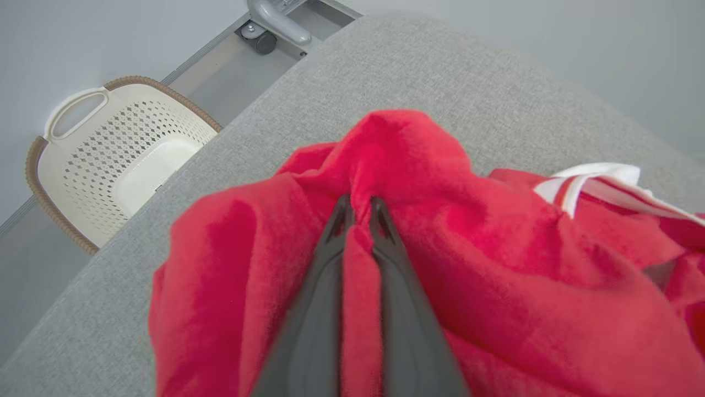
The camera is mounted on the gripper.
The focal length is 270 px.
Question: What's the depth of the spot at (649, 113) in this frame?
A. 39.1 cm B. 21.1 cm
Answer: A

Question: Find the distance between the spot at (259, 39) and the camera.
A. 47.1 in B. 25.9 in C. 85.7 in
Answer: B

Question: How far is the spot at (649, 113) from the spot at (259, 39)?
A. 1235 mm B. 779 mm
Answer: B

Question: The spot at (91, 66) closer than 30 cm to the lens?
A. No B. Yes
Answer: A

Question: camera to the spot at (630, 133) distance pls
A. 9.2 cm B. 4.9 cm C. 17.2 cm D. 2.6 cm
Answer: C

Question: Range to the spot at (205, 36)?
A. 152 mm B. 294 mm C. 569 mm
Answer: C

